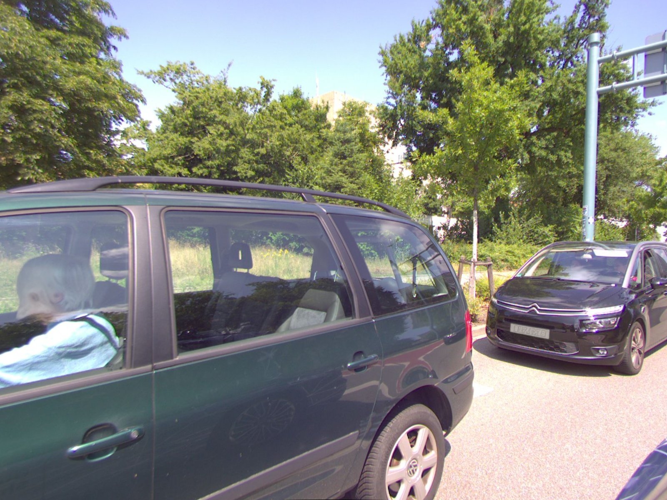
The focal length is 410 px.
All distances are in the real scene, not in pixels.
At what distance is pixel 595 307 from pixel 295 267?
4188 millimetres

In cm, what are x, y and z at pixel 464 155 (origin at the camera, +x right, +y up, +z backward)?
(272, 190, -860)

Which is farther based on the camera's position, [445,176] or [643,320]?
[445,176]

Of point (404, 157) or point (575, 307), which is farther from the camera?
point (404, 157)

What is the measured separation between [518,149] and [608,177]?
14561mm

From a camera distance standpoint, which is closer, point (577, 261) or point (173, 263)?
point (173, 263)

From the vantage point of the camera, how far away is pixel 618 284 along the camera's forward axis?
5110 mm

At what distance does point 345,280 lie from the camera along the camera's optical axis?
365 centimetres

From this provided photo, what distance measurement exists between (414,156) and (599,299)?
15.3 feet

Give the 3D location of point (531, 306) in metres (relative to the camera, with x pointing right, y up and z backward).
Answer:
(2.49, -0.68, -5.20)

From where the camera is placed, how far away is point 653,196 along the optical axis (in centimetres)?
1722

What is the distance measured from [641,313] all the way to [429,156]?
15.4ft

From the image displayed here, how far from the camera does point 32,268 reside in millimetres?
1487

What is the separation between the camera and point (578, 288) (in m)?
5.25

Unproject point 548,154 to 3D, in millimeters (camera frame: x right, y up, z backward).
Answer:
(11964, 5129, -22923)

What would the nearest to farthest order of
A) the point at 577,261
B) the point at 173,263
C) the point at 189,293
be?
1. the point at 173,263
2. the point at 189,293
3. the point at 577,261

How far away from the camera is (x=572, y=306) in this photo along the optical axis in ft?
16.1

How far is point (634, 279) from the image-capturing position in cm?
622

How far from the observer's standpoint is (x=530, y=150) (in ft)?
78.2

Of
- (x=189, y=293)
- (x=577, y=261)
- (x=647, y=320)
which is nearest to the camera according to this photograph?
(x=189, y=293)

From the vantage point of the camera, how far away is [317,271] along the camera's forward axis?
3536 mm

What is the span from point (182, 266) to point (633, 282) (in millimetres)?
5710

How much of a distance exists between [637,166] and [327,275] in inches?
1557
